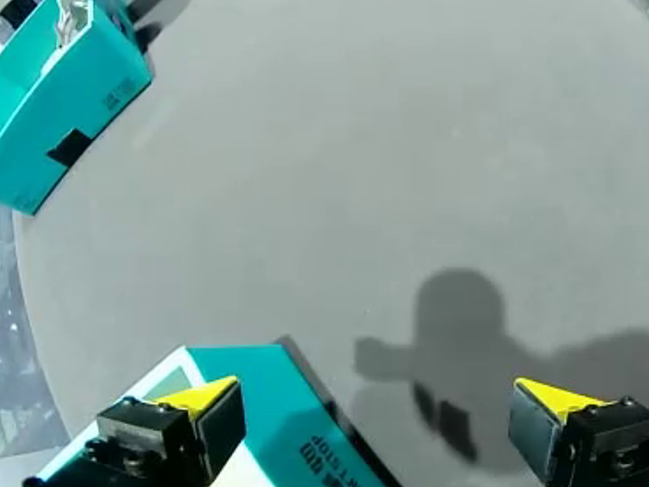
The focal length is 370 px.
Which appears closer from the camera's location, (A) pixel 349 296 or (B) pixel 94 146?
(A) pixel 349 296

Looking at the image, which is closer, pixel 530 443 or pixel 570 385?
pixel 530 443

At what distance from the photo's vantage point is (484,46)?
33.4 cm

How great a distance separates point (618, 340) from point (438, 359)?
16.4 centimetres

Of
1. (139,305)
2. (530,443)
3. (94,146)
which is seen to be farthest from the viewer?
(94,146)

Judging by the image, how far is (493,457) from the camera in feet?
0.815

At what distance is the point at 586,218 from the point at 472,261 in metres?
0.116

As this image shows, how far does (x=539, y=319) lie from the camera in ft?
0.868

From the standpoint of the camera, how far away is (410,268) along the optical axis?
304 mm

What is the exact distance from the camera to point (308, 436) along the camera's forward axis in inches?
9.19

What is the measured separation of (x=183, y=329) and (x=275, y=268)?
11.7 cm

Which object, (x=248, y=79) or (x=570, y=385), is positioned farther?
(x=248, y=79)

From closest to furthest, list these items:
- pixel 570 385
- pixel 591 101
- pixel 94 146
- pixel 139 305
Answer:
1. pixel 570 385
2. pixel 591 101
3. pixel 139 305
4. pixel 94 146

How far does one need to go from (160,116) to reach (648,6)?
924 mm

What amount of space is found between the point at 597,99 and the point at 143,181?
0.516 meters

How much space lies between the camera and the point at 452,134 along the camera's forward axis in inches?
12.63

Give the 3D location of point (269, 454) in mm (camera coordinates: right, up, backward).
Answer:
(-35, -114, -180)

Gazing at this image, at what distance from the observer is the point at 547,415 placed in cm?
7.6

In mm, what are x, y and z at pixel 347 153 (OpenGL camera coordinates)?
(20, 84, -344)

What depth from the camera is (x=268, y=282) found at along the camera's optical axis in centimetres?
33.6

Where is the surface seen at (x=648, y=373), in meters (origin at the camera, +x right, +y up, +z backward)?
(0.280, -0.118, -0.221)

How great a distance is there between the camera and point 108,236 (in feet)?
1.339

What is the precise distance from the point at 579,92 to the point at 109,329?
1.899 ft
